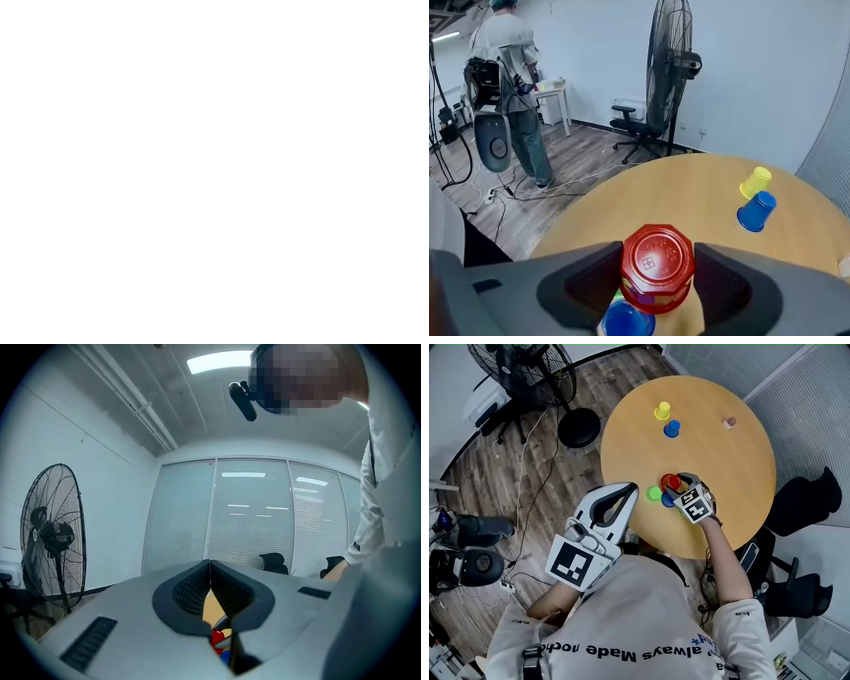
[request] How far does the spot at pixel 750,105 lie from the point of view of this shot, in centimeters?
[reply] approx. 121.4 centimetres
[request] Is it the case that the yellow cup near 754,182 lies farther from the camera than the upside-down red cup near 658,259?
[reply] yes
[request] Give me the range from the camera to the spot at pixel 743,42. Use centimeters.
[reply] approx. 92.5 centimetres
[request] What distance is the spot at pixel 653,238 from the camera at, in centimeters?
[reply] approx. 9.0 centimetres
